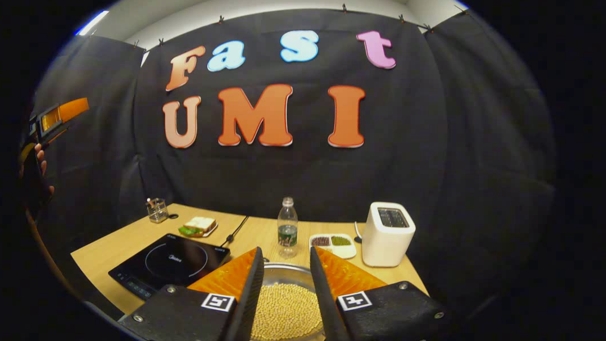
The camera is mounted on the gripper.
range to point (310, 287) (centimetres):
38.5
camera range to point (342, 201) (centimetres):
83.0
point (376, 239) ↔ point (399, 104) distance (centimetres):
68.1
